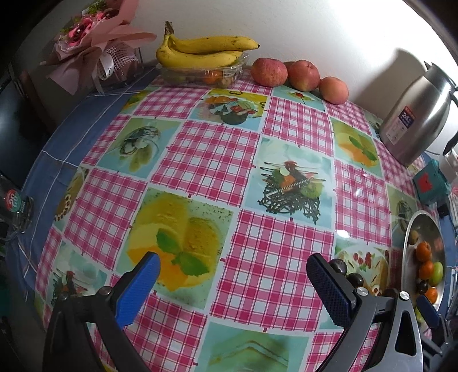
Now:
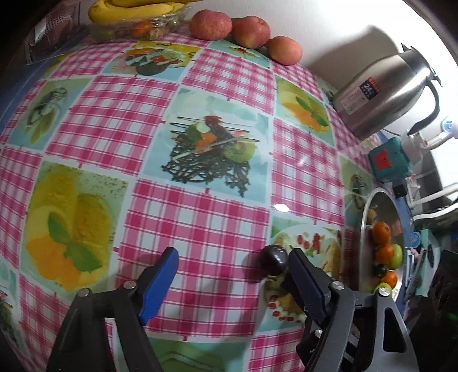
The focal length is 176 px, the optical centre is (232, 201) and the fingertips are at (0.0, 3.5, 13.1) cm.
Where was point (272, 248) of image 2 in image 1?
[335, 261]
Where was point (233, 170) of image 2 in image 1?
[308, 204]
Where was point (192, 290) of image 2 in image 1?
[277, 291]
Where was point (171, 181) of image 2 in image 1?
[266, 212]
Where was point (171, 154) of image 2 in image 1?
[264, 192]
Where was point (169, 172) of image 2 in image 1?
[264, 206]
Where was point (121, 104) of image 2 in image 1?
[216, 149]
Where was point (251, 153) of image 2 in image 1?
[320, 191]
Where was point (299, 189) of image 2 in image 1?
[355, 217]
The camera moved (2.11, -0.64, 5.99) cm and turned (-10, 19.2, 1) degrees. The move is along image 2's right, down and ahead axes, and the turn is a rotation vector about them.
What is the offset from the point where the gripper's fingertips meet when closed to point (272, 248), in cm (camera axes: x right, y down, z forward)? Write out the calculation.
In image 1: (335, 261)
Lens distortion: too large to triangulate
Depth ~ 13.5 cm
Right of the camera ~ 3.3 cm
Down from the camera ~ 3.8 cm
Offset = (right, down, depth) - fingertips = (3.3, 3.8, 13.5) - (0.0, 3.5, 13.1) = (3.3, 0.3, 0.4) cm
If I closed now, would that point be between the fingertips? maybe
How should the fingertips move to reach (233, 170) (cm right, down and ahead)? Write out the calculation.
In image 1: (308, 204)
Lens distortion: too large to triangulate
Depth ~ 15.9 cm
Right of the camera = (x - centre x) * depth / focal length = (233 - 232) * 15.9 / 176 = 0.1 cm
Down from the camera = (y - centre y) * depth / focal length = (170 - 201) * 15.9 / 176 = -2.8 cm
Offset = (right, down, depth) - fingertips = (0.1, -2.8, 15.9) - (0.0, 3.5, 13.1) = (0.1, -6.3, 2.8) cm
If I closed now, would that point be between the fingertips? no
